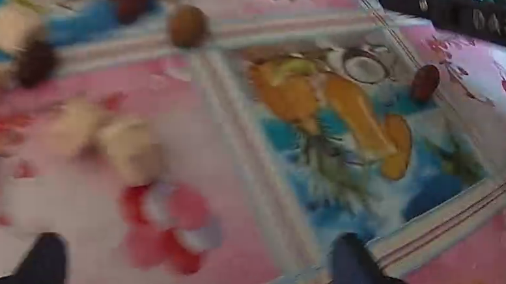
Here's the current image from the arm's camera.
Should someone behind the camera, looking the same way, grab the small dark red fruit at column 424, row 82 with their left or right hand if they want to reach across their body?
left

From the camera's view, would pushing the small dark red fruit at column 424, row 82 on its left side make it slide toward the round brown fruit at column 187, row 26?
no

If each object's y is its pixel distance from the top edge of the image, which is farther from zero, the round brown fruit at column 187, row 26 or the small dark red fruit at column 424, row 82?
the small dark red fruit

